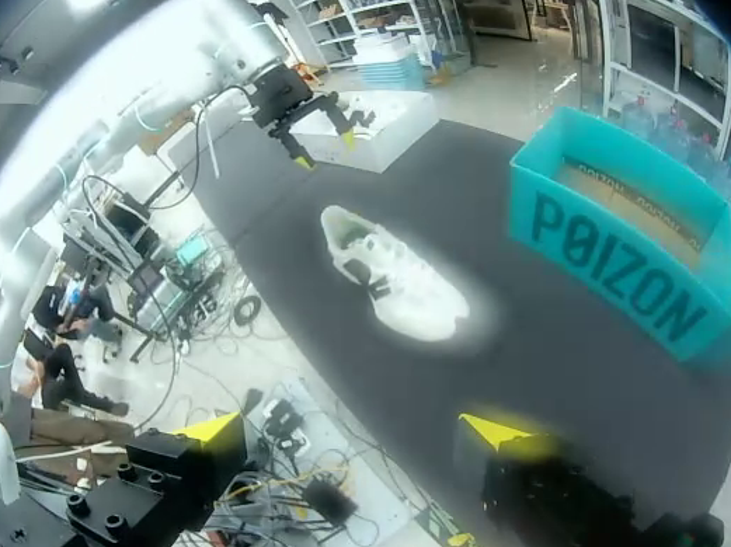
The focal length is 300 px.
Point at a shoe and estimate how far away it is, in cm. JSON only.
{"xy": [400, 272], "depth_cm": 41.6}
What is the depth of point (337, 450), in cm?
103.6
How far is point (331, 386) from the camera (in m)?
0.457
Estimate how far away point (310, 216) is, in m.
0.676
